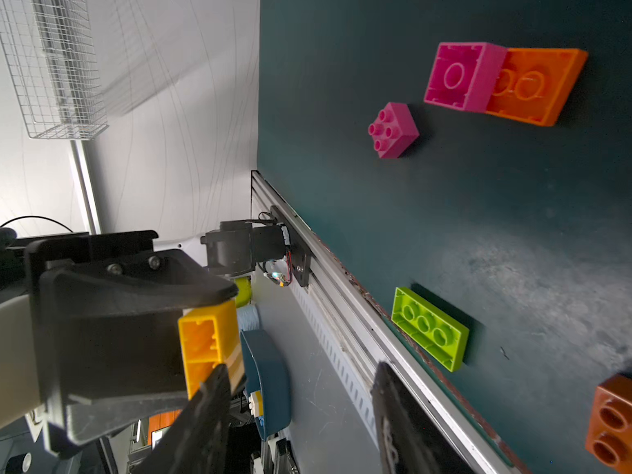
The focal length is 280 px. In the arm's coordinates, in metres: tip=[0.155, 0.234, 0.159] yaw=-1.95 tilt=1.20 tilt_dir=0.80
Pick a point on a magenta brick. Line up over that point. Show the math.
Magenta brick: pixel (466, 69)
Where the gripper would land: (551, 311)
Gap right in the image ≈ -0.034 m
Gap up in the image ≈ 0.126 m
Image right, in the arm's axes = (cos(yaw), sin(yaw)) = (cos(-1.95), sin(-1.95)) = (-0.370, -0.929)
Image up, in the arm's axes = (-sin(yaw), cos(yaw)) = (0.929, -0.370)
Move = gap right · image right + gap up · image up = -0.034 · (-0.370, -0.929) + 0.126 · (0.929, -0.370) = (0.130, -0.015) m
New position = tip + move = (0.155, 0.234) + (0.130, -0.015) = (0.285, 0.219) m
Distance to move = √(0.130² + (-0.015)²) = 0.131 m
Lined up before the move (within 0.02 m)? 0.131 ≥ 0.02, so no
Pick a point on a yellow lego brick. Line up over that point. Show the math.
Yellow lego brick: pixel (207, 326)
Where the gripper would land: (551, 311)
Gap right in the image ≈ -0.025 m
Gap up in the image ≈ 0.012 m, after correcting for the viewing angle (in raw pixels, the point is below the landing spot)
Image right, in the arm's axes = (cos(yaw), sin(yaw)) = (cos(-1.95), sin(-1.95)) = (-0.370, -0.929)
Image up, in the arm's axes = (-sin(yaw), cos(yaw)) = (0.929, -0.370)
Move = gap right · image right + gap up · image up = -0.025 · (-0.370, -0.929) + 0.012 · (0.929, -0.370) = (0.020, 0.019) m
New position = tip + move = (0.155, 0.234) + (0.020, 0.019) = (0.175, 0.253) m
Distance to move = √(0.020² + 0.019²) = 0.028 m
Lined up before the move (within 0.02 m)? 0.028 ≥ 0.02, so no
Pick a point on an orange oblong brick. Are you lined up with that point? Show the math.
Orange oblong brick: pixel (539, 72)
Where the gripper would land: (551, 311)
Gap right in the image ≈ -0.006 m
Gap up in the image ≈ 0.118 m
Image right, in the arm's axes = (cos(yaw), sin(yaw)) = (cos(-1.95), sin(-1.95)) = (-0.370, -0.929)
Image up, in the arm's axes = (-sin(yaw), cos(yaw)) = (0.929, -0.370)
Move = gap right · image right + gap up · image up = -0.006 · (-0.370, -0.929) + 0.118 · (0.929, -0.370) = (0.112, -0.038) m
New position = tip + move = (0.155, 0.234) + (0.112, -0.038) = (0.267, 0.196) m
Distance to move = √(0.112² + (-0.038)²) = 0.118 m
Lined up (within 0.02 m)? 0.118 ≥ 0.02, so no
